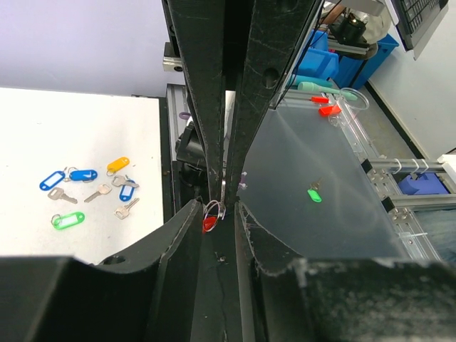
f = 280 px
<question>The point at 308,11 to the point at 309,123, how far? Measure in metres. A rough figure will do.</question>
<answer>approximately 0.75 m</answer>
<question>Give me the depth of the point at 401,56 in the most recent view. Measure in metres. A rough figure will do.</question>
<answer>approximately 2.31 m</answer>
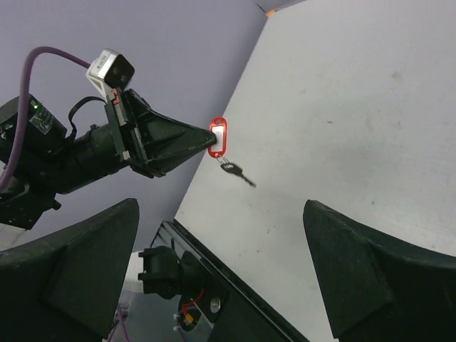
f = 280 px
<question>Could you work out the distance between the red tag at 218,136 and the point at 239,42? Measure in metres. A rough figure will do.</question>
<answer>approximately 0.67 m</answer>
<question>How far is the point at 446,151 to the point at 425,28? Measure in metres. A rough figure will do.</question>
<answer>approximately 0.23 m</answer>
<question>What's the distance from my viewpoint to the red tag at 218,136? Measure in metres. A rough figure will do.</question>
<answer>approximately 0.32 m</answer>
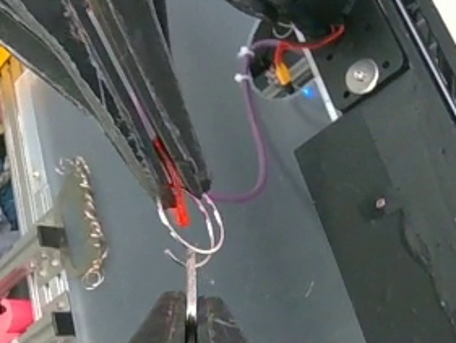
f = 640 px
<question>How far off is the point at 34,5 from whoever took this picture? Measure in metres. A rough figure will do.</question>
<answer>approximately 0.12 m</answer>
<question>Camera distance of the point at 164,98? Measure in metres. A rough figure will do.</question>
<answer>approximately 0.13 m</answer>
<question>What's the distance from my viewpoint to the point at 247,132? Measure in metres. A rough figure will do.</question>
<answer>approximately 0.62 m</answer>
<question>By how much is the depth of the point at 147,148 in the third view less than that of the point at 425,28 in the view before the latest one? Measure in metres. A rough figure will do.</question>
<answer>0.32 m</answer>
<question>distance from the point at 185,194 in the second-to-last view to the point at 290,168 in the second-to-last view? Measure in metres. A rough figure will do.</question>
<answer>approximately 0.38 m</answer>
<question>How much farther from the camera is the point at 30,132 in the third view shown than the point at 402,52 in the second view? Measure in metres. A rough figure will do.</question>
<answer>0.45 m</answer>
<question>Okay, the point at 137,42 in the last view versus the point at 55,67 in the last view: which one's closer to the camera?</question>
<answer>the point at 137,42 in the last view</answer>
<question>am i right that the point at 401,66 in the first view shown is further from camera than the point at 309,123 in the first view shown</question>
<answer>yes</answer>
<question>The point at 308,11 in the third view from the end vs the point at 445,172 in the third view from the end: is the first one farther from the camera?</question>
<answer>no</answer>
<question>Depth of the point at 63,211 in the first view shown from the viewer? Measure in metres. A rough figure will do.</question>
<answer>approximately 0.49 m</answer>
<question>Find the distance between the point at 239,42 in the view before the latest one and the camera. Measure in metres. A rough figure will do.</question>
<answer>approximately 0.88 m</answer>
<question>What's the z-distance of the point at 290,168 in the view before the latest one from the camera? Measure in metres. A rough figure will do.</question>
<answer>approximately 0.56 m</answer>
